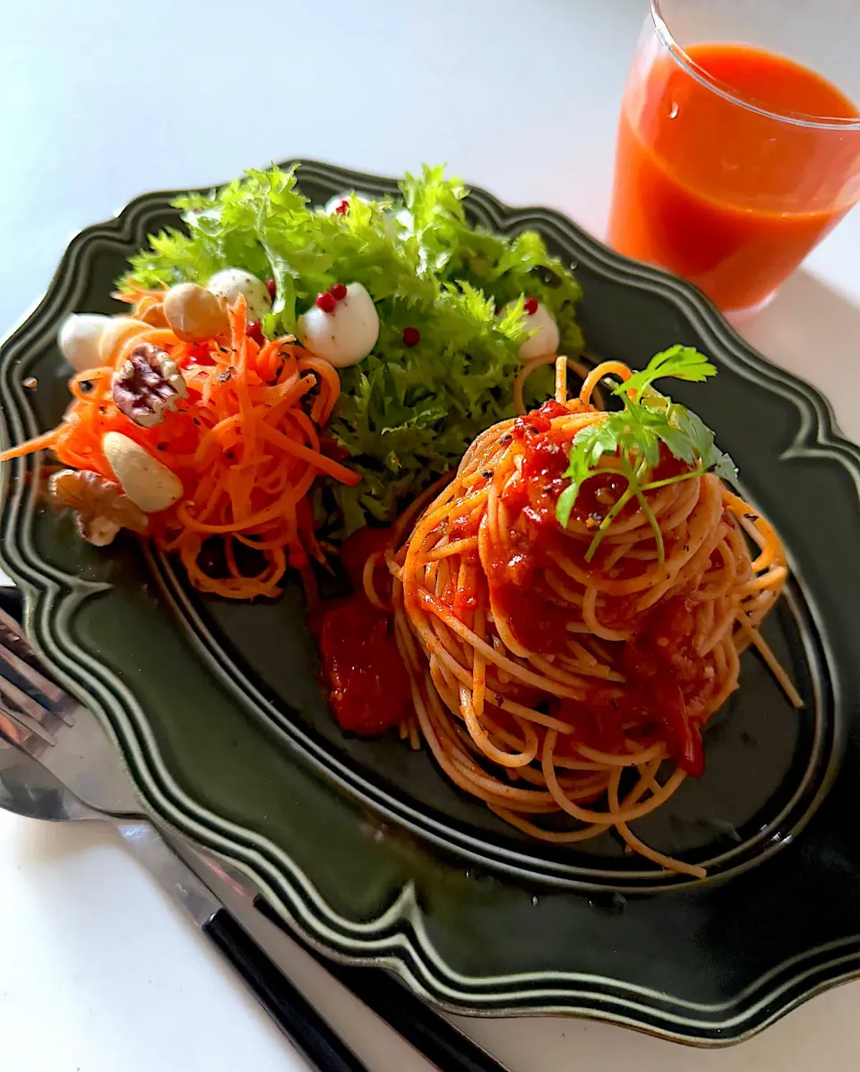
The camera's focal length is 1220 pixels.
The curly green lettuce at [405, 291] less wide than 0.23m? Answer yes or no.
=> Yes.
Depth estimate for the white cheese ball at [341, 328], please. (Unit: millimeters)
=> ~369mm.
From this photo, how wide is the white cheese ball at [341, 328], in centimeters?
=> ~2.4cm.
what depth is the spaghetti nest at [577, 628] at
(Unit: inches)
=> ~13.6in.
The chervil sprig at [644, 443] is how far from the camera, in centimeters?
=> ~31.4cm.
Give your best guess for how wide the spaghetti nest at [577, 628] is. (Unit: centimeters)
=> ~10.7cm.
